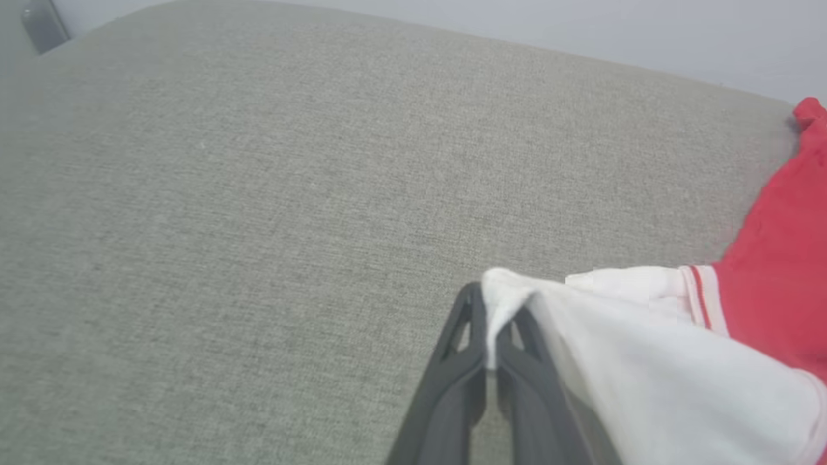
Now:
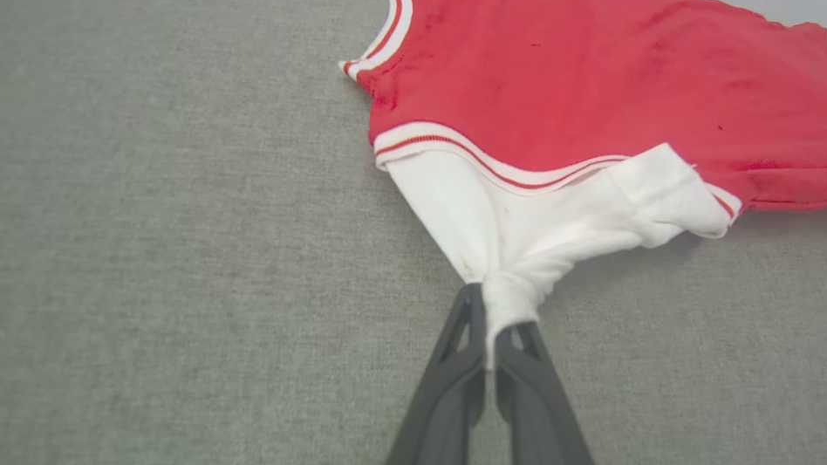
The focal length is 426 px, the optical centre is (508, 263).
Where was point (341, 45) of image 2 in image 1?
[486, 146]
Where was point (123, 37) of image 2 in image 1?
[294, 123]
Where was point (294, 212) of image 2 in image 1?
[430, 316]
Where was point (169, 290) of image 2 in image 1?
[301, 387]
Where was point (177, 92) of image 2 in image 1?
[335, 180]
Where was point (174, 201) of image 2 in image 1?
[318, 291]
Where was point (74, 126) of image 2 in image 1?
[240, 203]
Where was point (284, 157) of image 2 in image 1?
[426, 256]
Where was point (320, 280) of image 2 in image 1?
hidden
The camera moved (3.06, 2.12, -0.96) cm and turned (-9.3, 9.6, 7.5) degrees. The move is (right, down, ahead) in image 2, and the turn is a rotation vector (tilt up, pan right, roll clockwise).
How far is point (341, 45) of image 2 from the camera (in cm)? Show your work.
Same point in image 1: (486, 146)
Lens distortion: small
Without the rotation = (486, 146) rotated by (9.3, -9.6, -7.5) degrees = (388, 72)
Parallax in x = 388 − 341 = 47 px
Pixels from centre = 388 − 508 = -120 px
Depth = (focal length × move right − pixels from centre × move ahead) / parallax = (426 × 3.06 − (-120) × (-0.96)) / 47 = (1303.56 − 115.2) / 47 = 1188.36 / 47 = 25.3 cm
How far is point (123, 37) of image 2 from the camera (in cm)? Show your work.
Same point in image 1: (294, 123)
Lens distortion: too large to triangulate
Depth ≈ 21.3 cm
